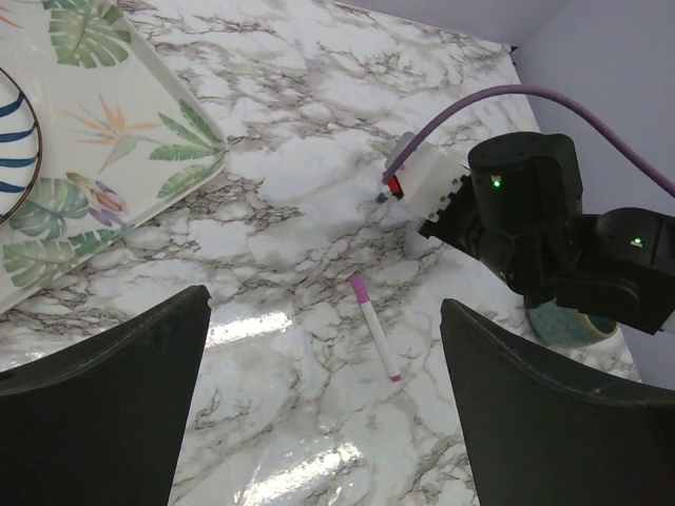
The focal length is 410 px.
Is the part of the blue-striped plate @ (x=19, y=129) lost if only the right half of the frame is kept? Yes.
If I poke the blue-striped plate @ (x=19, y=129) on its left side, will it slide toward the centre of the photo? Yes.
